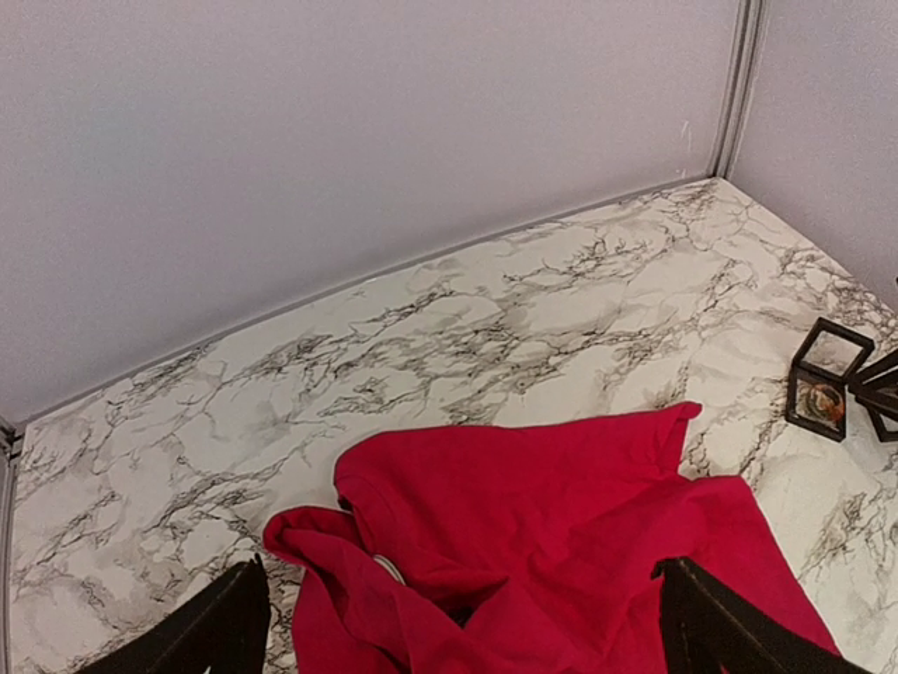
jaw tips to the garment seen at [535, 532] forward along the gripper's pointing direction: 7.0 inches
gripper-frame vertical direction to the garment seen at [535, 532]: Down
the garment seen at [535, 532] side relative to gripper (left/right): Right
